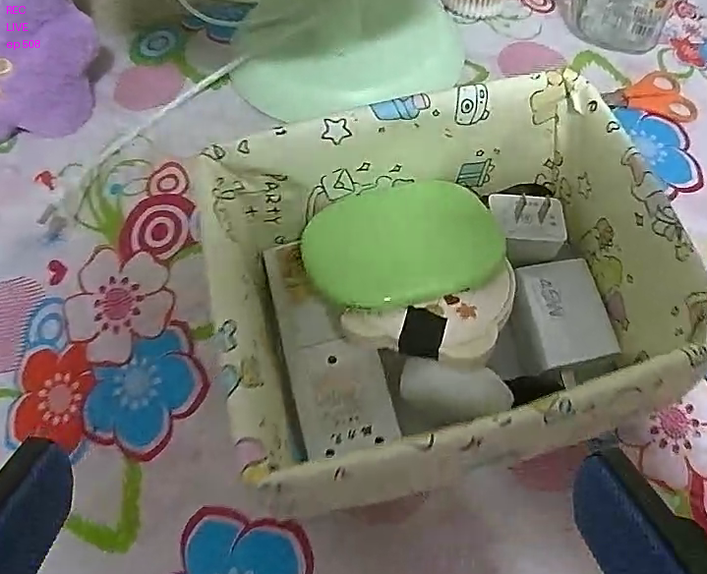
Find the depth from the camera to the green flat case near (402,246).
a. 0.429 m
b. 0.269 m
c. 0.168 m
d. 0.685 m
b.
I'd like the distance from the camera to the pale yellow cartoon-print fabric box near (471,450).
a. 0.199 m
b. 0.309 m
a.
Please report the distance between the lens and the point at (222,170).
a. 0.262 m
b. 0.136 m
a.
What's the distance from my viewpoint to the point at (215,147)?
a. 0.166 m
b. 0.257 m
b.
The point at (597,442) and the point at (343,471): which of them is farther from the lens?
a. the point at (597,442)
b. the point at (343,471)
a.
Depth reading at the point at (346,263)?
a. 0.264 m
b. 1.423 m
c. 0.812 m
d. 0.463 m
a.
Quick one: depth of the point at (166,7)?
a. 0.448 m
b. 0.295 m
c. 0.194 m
a.
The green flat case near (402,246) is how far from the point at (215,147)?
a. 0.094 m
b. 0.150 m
a.
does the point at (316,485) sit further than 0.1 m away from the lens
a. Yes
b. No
a.
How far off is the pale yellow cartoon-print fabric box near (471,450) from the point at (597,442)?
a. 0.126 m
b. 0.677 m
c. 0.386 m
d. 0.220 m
a.
